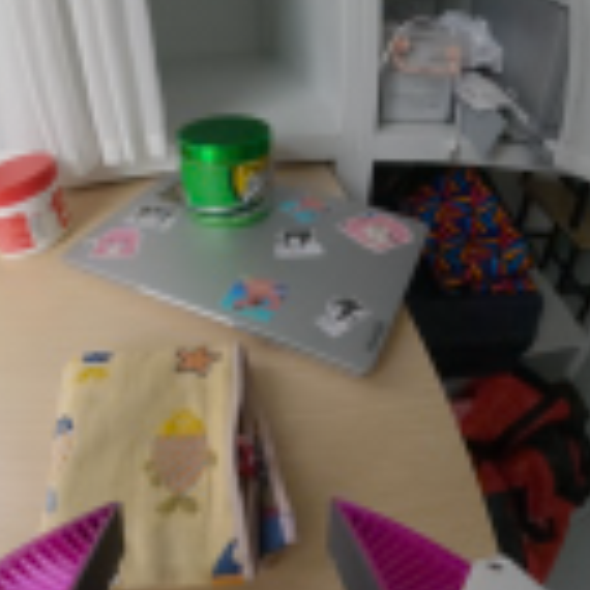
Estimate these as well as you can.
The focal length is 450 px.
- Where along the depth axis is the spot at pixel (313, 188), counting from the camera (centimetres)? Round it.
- The depth is 54 cm.
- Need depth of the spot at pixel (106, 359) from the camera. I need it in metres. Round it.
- Approximately 0.31 m.
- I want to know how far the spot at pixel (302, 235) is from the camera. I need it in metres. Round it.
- 0.43 m.
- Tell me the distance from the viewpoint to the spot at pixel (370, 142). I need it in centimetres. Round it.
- 58 cm from the camera.
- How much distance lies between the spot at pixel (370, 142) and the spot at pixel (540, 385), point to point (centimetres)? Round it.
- Looks like 86 cm.
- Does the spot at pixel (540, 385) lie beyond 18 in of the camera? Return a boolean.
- true
